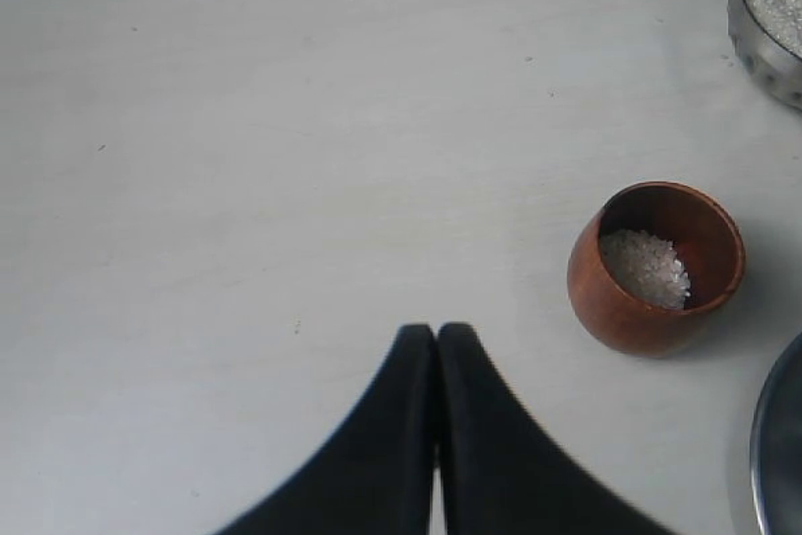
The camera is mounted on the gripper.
[request] Forward distance along the gripper's pointing direction, fingertips to the bowl @ x=795, y=78?
Options: 18.1 cm | 27.8 cm | 7.6 cm | 11.7 cm
[reply] 27.8 cm
[request] For alignment with the bowl @ x=795, y=78, how much vertical motion in the tool frame does the gripper need?
[reply] up 0.3 cm
[request] What's the left-right separation from the fingertips to the bowl @ x=795, y=78?
Options: left 20.7 cm | right 20.7 cm
[reply] right 20.7 cm
